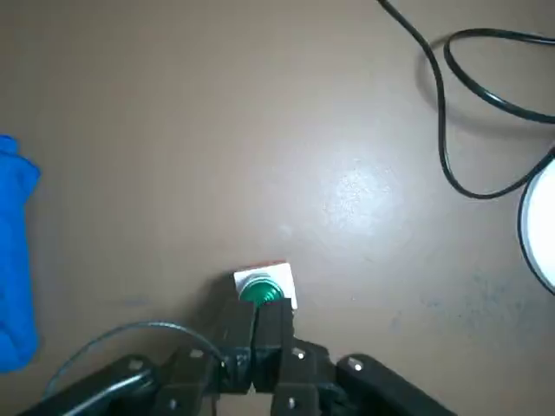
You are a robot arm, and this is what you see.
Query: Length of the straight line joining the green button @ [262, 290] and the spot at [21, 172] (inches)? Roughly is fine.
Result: My estimate is 8 inches.
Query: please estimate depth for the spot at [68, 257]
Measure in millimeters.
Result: Depth: 259 millimeters.
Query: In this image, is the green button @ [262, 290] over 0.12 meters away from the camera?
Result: yes
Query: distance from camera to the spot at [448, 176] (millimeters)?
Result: I'd say 261 millimeters.
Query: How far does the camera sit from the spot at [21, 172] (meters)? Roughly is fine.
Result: That's 0.25 meters.
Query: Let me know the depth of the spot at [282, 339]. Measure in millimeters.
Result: Approximately 110 millimeters.
